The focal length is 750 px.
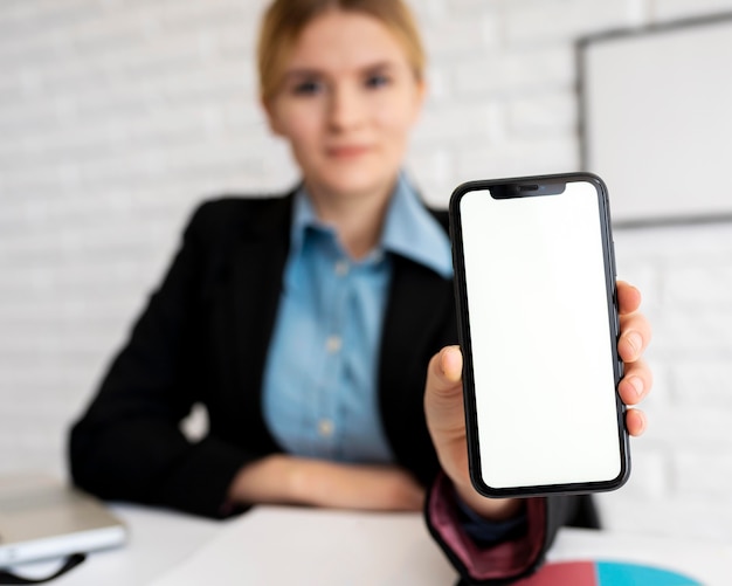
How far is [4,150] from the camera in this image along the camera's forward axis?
5.39ft

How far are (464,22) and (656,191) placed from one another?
16.3 inches

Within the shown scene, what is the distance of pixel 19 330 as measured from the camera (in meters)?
1.68

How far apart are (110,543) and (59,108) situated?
1205 millimetres

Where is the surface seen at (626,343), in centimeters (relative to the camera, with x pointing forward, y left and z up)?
(41, -14, -3)

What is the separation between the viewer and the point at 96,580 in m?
0.57

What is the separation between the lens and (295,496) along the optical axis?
72cm

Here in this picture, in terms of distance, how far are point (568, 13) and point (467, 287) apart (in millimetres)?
897

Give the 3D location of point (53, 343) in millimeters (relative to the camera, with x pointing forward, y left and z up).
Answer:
(1642, 687, -110)

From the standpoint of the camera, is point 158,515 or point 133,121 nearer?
point 158,515

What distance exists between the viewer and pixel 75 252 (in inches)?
62.9

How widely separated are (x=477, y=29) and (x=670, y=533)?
0.88 metres

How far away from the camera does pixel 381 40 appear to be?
818 millimetres

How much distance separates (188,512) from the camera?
0.72m

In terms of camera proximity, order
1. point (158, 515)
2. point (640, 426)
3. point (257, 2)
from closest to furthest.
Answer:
point (640, 426) < point (158, 515) < point (257, 2)

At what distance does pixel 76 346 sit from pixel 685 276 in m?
1.22

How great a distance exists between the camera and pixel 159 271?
59.8 inches

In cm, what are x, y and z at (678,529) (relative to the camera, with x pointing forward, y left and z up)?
(120, -50, -38)

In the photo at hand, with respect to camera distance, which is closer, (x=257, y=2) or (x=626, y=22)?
(x=626, y=22)

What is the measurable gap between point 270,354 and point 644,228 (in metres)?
0.64

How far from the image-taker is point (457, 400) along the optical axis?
1.52ft

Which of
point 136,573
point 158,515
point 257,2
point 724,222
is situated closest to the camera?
point 136,573

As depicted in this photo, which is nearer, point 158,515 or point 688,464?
point 158,515
